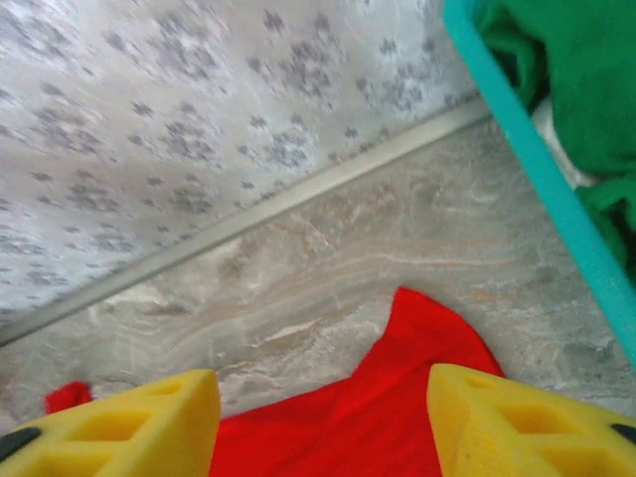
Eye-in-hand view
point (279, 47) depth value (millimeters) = 262
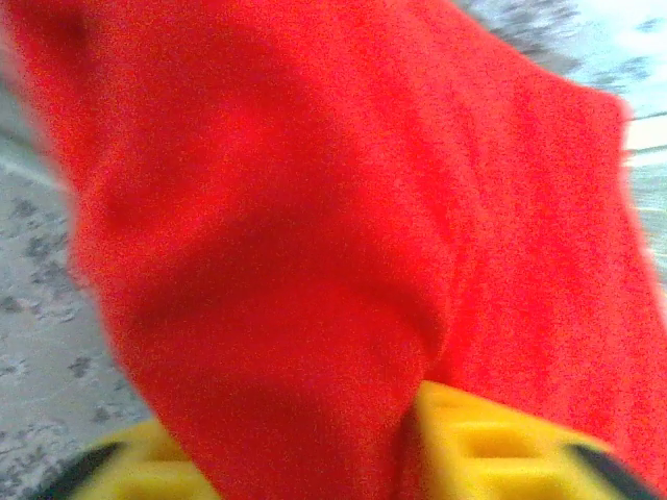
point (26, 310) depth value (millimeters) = 209
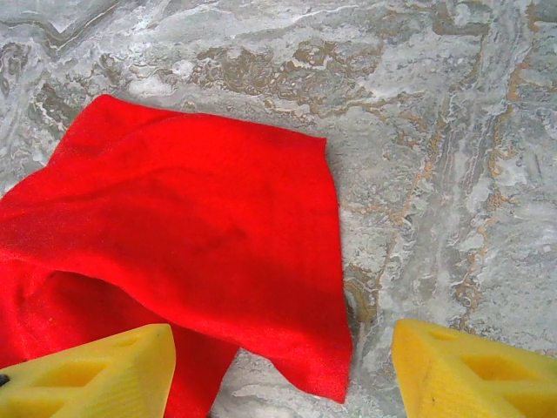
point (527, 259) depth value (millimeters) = 150
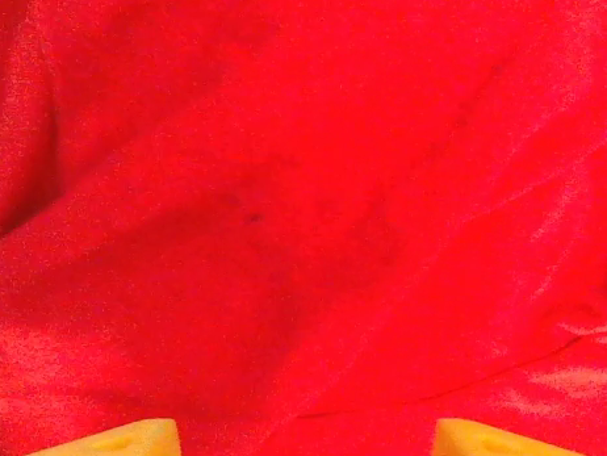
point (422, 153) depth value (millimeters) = 155
